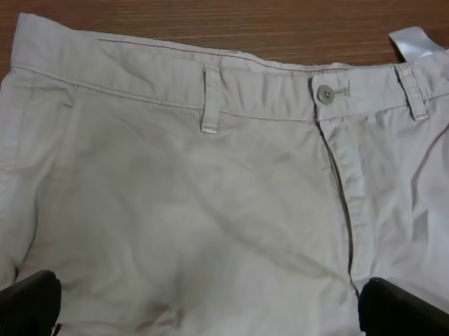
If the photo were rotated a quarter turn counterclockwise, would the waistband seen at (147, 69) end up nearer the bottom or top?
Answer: bottom
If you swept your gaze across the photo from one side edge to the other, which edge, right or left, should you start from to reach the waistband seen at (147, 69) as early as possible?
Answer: left
